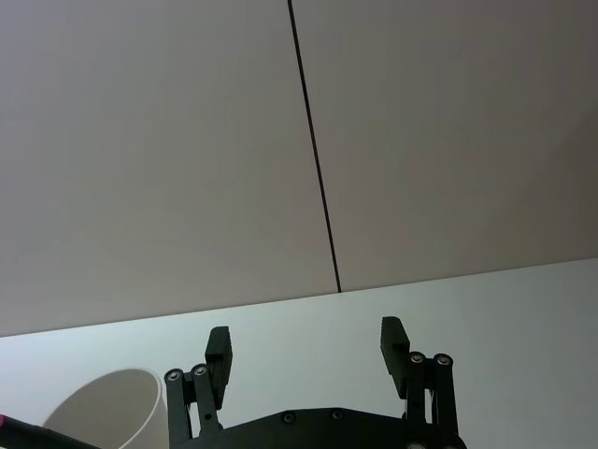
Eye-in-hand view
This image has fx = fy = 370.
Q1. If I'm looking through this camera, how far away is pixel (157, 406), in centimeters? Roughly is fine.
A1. 27cm

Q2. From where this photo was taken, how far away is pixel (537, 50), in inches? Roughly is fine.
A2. 15in

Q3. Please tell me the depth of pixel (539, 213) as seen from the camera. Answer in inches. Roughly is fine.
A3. 19in

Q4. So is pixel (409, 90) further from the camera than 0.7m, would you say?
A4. No

